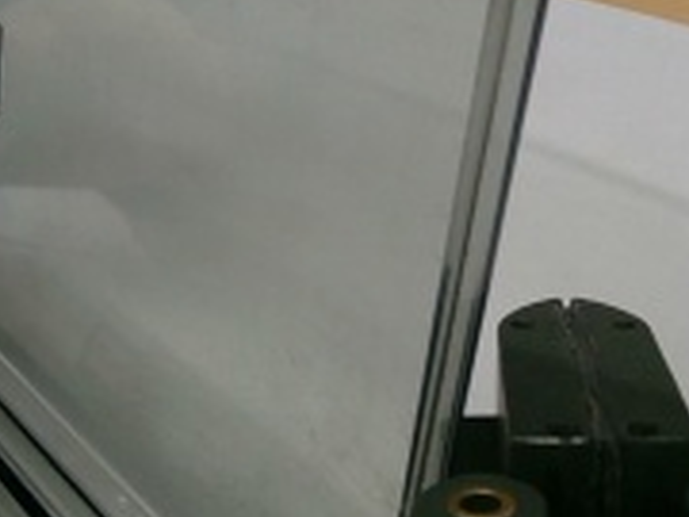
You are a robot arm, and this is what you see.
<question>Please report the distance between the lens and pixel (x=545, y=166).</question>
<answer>253 mm</answer>
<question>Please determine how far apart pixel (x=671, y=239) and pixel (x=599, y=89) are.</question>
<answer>87 mm</answer>
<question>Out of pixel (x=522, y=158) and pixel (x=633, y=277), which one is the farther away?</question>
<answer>pixel (x=522, y=158)</answer>
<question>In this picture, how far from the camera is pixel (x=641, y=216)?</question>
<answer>224 mm</answer>
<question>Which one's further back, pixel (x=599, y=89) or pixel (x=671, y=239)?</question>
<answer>pixel (x=599, y=89)</answer>
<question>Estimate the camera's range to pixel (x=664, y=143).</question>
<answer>251 mm</answer>
